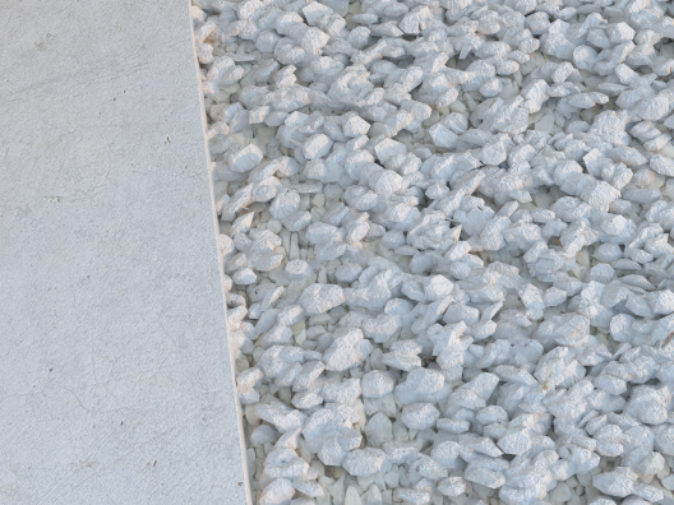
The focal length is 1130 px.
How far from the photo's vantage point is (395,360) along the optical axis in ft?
5.52

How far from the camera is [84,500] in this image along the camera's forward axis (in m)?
1.61

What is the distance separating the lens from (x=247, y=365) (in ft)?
5.72

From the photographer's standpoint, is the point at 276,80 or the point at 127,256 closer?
the point at 127,256

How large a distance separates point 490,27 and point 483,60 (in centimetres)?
7

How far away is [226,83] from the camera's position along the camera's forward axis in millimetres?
2005

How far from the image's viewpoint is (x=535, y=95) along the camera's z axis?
1.90 meters

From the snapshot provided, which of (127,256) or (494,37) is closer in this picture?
(127,256)

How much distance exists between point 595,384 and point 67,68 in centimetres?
106

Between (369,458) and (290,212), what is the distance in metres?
0.46

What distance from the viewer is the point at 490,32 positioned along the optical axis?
6.50ft

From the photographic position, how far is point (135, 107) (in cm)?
194

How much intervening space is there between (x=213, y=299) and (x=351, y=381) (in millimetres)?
252

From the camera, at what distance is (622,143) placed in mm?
1860

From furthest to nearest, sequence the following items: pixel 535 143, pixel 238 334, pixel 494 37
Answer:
pixel 494 37 → pixel 535 143 → pixel 238 334

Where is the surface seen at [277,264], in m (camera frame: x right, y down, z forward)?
(-0.09, 0.02, 1.80)

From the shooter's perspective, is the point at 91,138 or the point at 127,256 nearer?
the point at 127,256

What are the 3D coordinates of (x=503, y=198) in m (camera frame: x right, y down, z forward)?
(0.27, -0.09, 1.82)

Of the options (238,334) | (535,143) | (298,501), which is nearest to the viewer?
(298,501)

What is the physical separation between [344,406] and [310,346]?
0.40ft

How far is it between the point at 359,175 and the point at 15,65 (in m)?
0.66

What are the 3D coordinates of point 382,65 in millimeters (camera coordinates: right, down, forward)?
(79, -326, 1969)

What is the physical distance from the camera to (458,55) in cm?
200
